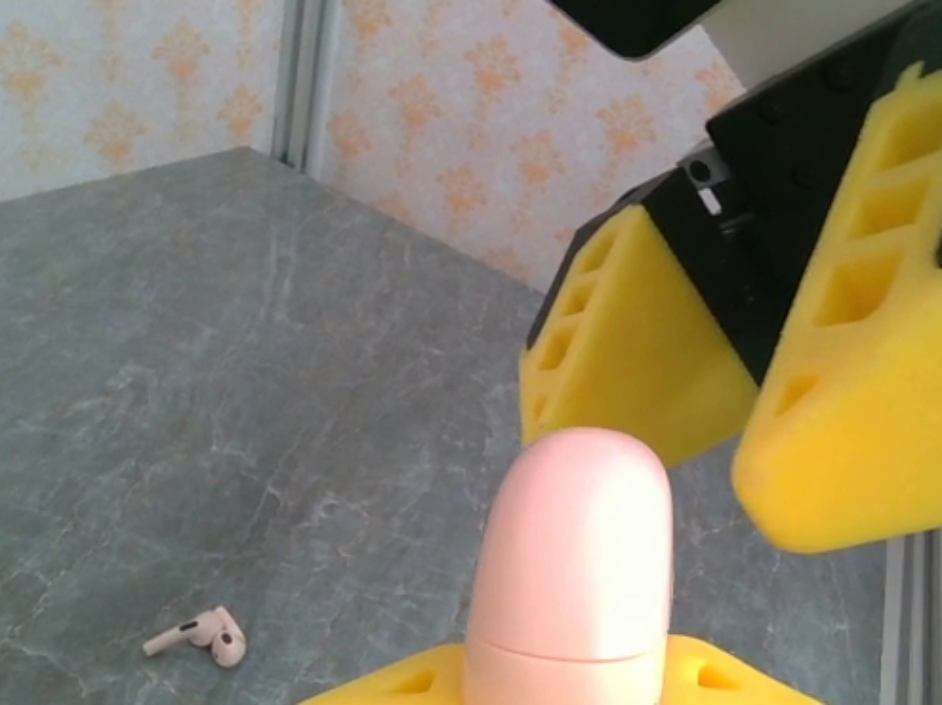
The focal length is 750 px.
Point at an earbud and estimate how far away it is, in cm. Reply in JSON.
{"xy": [212, 631], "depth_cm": 33.4}
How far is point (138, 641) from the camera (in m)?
0.33
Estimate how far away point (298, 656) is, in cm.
34.8
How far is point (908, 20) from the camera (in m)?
0.12
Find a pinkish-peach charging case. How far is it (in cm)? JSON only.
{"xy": [573, 580], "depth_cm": 7.0}
